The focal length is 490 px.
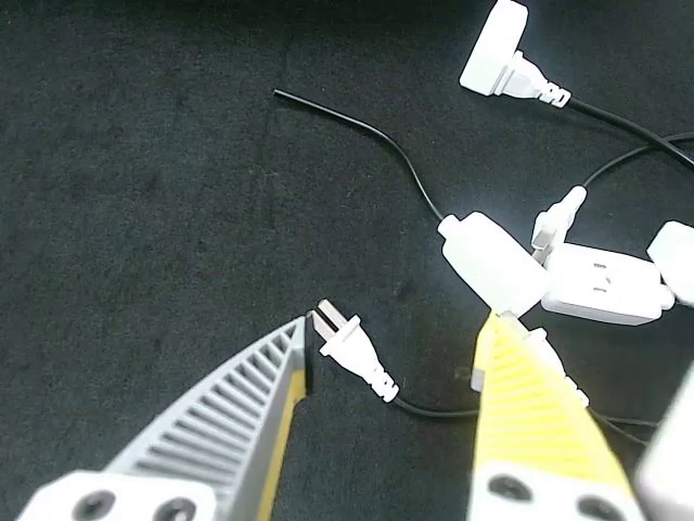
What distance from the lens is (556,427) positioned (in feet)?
0.324

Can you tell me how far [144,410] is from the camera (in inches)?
8.68

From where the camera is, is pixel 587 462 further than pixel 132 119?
No

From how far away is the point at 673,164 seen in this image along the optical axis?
10.88 inches

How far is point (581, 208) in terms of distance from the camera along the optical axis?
0.264m

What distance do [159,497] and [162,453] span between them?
0.61 inches

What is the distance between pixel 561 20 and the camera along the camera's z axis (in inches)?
12.33

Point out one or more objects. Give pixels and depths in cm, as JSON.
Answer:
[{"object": "bulkier white plug", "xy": [490, 262], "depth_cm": 22.6}, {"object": "angled plug", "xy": [508, 60], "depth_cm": 26.9}, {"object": "outlet sockets", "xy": [603, 283], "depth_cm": 22.8}, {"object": "small two-prong plug", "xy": [350, 345], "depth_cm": 22.3}]

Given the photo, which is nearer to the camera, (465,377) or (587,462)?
(587,462)

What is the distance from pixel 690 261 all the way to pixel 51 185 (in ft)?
1.059

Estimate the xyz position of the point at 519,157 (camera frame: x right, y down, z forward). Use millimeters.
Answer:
(102, -53, 274)

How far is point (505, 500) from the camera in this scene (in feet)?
0.252

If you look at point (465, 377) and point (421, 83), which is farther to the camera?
point (421, 83)

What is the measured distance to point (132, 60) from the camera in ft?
0.952

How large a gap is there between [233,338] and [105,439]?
2.69 inches

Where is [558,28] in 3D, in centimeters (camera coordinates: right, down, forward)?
(14.0, -14.1, 31.0)

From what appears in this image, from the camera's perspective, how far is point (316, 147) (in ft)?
0.894

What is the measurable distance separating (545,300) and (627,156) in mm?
107
